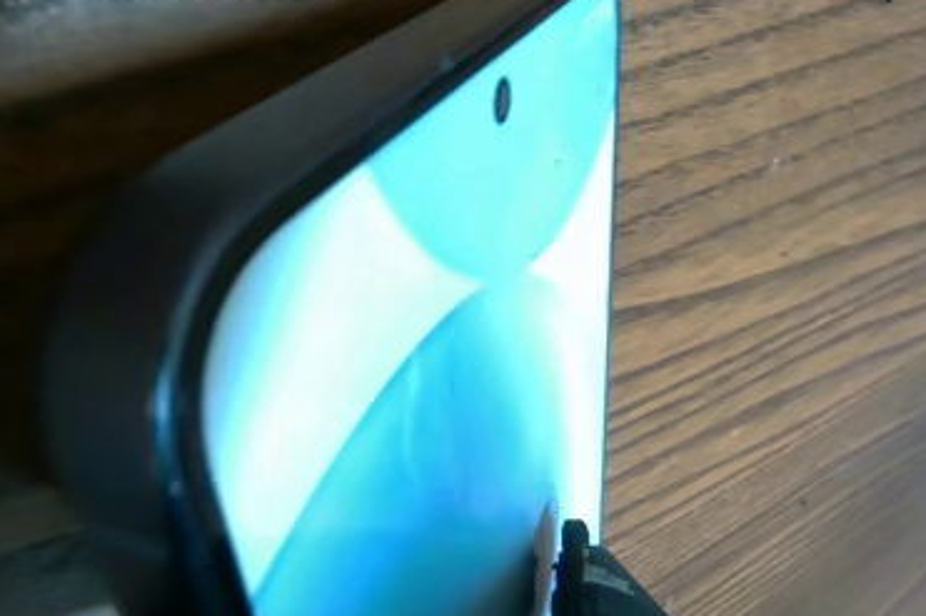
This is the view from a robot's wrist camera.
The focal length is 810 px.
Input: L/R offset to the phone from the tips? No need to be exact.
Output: 0.01 metres to the left
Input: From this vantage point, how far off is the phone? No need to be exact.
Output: 0.06 metres
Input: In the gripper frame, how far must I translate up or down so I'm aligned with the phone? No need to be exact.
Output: 0.04 metres up
